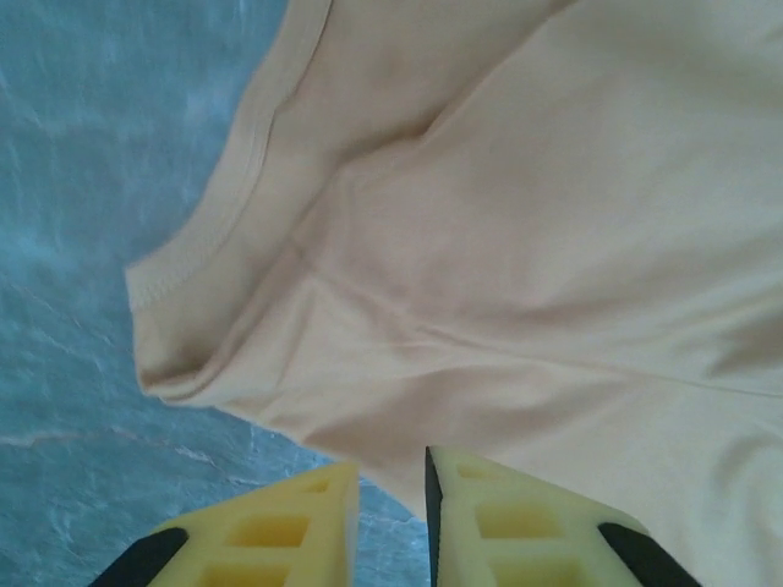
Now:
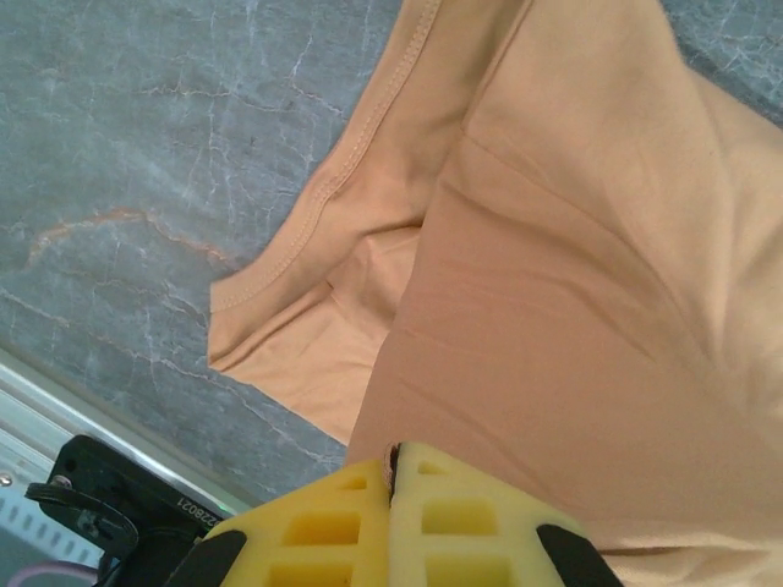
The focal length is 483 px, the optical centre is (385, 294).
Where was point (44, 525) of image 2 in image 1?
out of view
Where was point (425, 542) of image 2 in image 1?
on the gripper
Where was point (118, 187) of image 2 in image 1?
out of view
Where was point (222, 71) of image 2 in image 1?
out of view
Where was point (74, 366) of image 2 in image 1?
out of view
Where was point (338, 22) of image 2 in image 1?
out of view
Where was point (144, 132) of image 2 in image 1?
out of view
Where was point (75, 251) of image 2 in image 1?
out of view
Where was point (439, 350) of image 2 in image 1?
hidden
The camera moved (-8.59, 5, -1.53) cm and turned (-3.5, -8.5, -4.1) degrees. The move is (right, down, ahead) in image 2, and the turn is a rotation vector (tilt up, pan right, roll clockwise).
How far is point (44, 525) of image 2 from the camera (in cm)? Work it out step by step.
In image 1: out of view, so can't triangulate
Depth ≈ 32.4 cm
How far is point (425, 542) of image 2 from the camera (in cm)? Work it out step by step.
In image 1: it moves with the camera, so can't triangulate
Depth ≈ 6.0 cm
